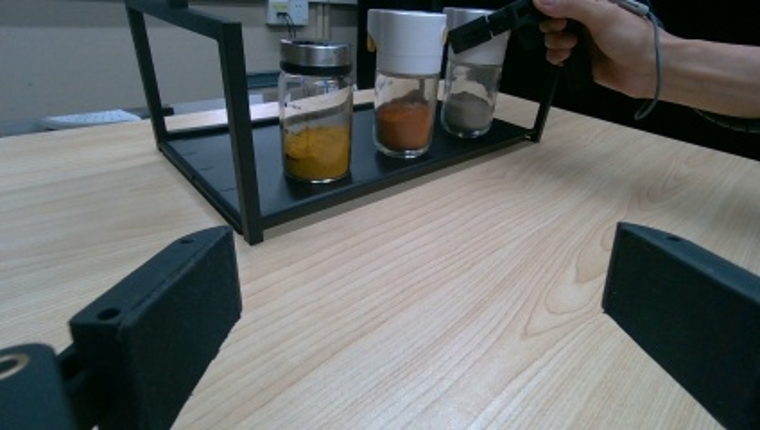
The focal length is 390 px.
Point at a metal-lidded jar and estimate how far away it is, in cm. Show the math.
Position in the image: (314, 88)
Opposite edges: (315, 42), (315, 181)
Size in pixels = 181 − 42 = 139 px
Actual size ≈ 11.6 cm
Depth = focal length × actual size / size in pixels = 390 × 11.6 / 139 = 32.5 cm
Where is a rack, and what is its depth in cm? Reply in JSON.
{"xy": [241, 183], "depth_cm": 25.4}
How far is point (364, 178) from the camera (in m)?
0.370
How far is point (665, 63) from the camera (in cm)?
36.0
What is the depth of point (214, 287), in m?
0.080
